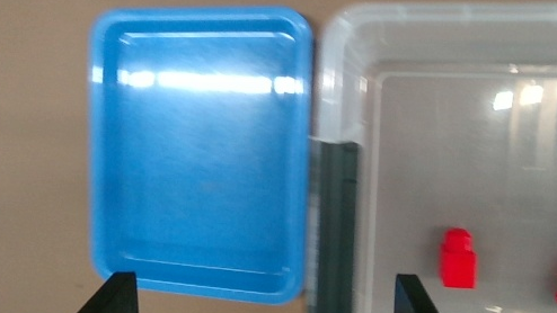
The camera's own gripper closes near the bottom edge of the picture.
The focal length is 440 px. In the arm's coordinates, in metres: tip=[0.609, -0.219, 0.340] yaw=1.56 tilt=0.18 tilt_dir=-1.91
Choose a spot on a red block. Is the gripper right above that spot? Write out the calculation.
Red block: pixel (459, 259)
Going straight down, the gripper lands at: (318, 208)
Offset right in the image ≈ 0.128 m
Offset up in the image ≈ -0.078 m
Image right, in the arm's axes = (cos(yaw), sin(yaw)) = (cos(1.56), sin(1.56)) = (0.011, 1.000)
Image up, in the arm's axes = (-sin(yaw), cos(yaw)) = (-1.000, 0.011)
Move = offset right * image right + offset up * image up = 0.128 * (0.011, 1.000) + (-0.078) * (-1.000, 0.011) = (0.079, 0.127) m
New position = tip + move = (0.609, -0.219) + (0.079, 0.127) = (0.688, -0.092) m
Length of the move = sqrt(0.079^2 + 0.127^2) = 0.150 m
Lined up (within 0.02 m)? 0.150 >= 0.02, so no
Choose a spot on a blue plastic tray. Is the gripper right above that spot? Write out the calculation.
Blue plastic tray: pixel (201, 95)
Going straight down, the gripper lands at: (318, 208)
Offset right in the image ≈ -0.158 m
Offset up in the image ≈ 0.100 m
Image right, in the arm's axes = (cos(yaw), sin(yaw)) = (cos(1.56), sin(1.56)) = (0.011, 1.000)
Image up, in the arm's axes = (-sin(yaw), cos(yaw)) = (-1.000, 0.011)
Move = offset right * image right + offset up * image up = -0.158 * (0.011, 1.000) + 0.100 * (-1.000, 0.011) = (-0.102, -0.157) m
New position = tip + move = (0.609, -0.219) + (-0.102, -0.157) = (0.507, -0.376) m
Length of the move = sqrt((-0.102)^2 + (-0.157)^2) = 0.187 m
Lined up (within 0.02 m)? 0.187 >= 0.02, so no
